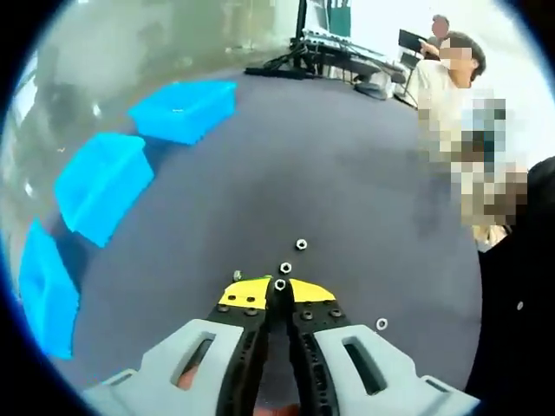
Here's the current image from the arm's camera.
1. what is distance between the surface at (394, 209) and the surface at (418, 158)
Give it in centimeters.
15.0 cm.
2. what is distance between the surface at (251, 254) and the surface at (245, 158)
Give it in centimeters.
11.3 cm.
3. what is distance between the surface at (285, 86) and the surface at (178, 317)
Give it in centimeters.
46.7 cm.
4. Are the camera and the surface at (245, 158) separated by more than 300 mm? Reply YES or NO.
NO.
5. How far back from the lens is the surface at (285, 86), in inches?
15.1 in.
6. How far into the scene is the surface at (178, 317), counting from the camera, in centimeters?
9.6 cm.
